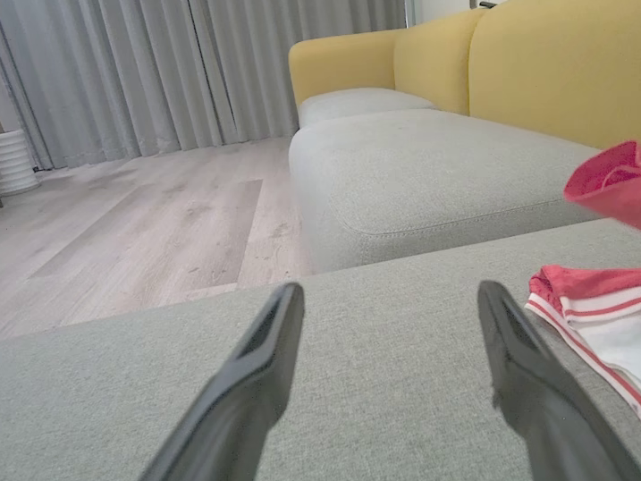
What depth would a depth sensor at the camera report for the point at (408,11) in centimeters?

329 cm

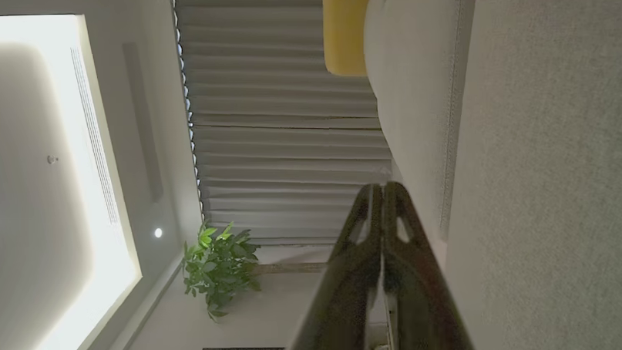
What depth would a depth sensor at the camera report for the point at (13,348) in centimeters?

262 cm

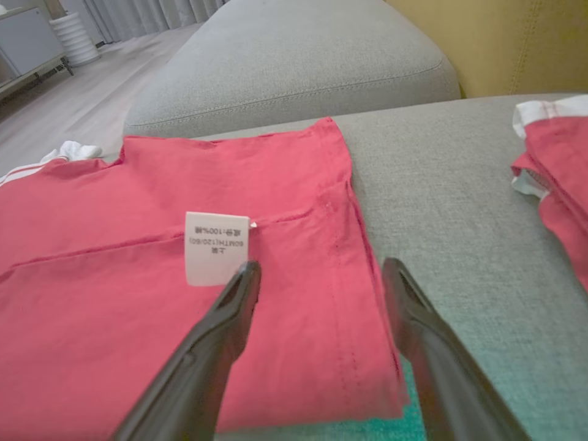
What depth would a depth sensor at the camera report for the point at (478,165) in centimeters?

19 cm

